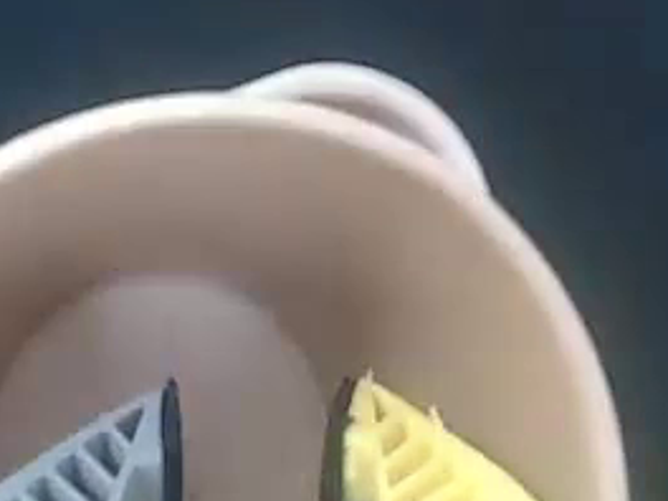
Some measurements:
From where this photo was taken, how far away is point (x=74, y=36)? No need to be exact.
about 30 cm
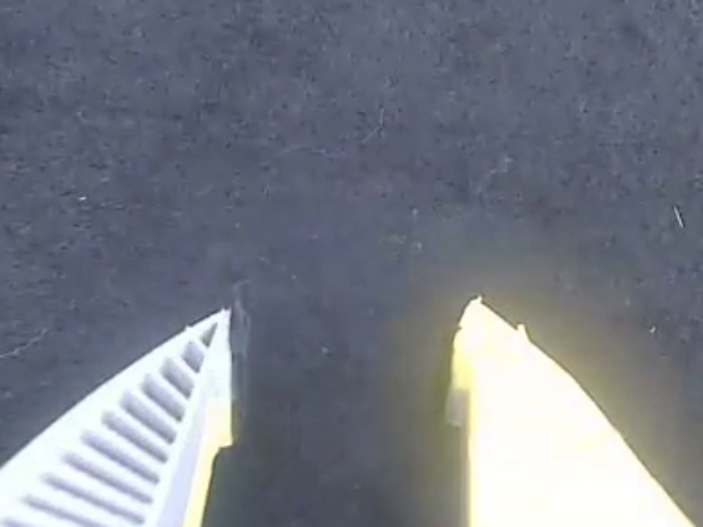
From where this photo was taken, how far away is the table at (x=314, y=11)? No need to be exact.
about 15 cm
